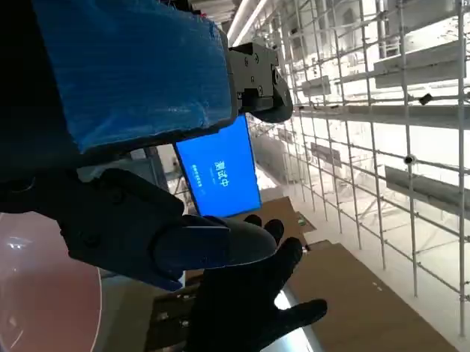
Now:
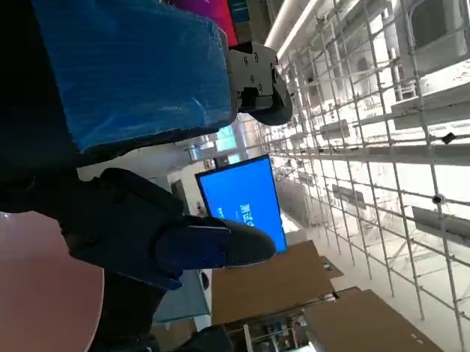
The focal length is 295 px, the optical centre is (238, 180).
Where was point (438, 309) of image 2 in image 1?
[399, 260]
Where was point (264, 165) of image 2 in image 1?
[239, 121]
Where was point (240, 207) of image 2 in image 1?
[215, 165]
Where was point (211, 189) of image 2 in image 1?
[184, 146]
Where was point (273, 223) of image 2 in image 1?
[248, 182]
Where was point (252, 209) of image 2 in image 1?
[227, 166]
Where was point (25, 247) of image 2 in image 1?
out of view
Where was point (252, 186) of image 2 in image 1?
[227, 143]
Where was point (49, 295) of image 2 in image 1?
out of view
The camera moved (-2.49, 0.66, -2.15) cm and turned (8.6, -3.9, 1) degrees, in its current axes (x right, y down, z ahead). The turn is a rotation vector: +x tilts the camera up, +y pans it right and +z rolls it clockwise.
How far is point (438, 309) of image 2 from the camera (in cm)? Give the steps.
In image 1: (399, 260)
Lens distortion: small
With the camera's turn undone = (399, 260) rotated by (-8.6, 3.9, -1) degrees = (438, 311)
Parallax in y = 311 − 309 = 2 px, too small to triangulate
Depth by eye ≈ 313.8 cm
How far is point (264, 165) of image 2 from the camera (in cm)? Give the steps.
In image 1: (239, 121)
Lens distortion: small
With the camera's turn undone = (239, 121) rotated by (-8.6, 3.9, -1) degrees = (258, 166)
Parallax in x = 258 − 264 = -6 px, too small to triangulate
Depth by eye ≈ 139.4 cm
